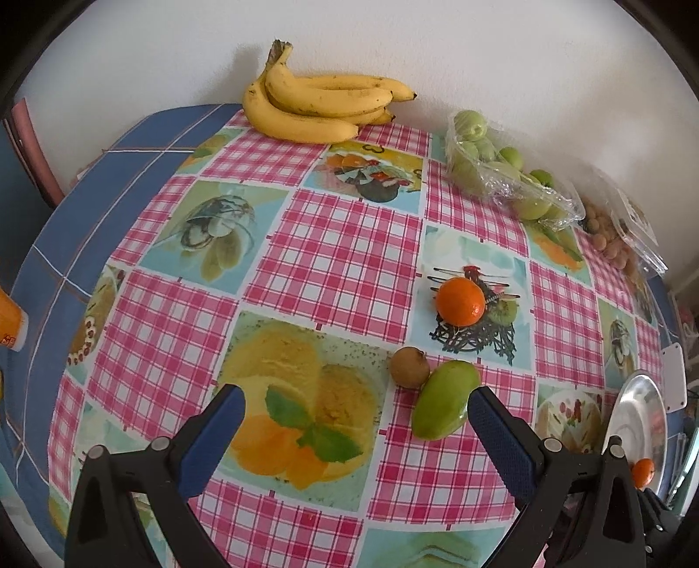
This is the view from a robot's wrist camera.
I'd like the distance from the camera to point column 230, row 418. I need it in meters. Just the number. 0.090
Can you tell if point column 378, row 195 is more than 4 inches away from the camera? Yes.
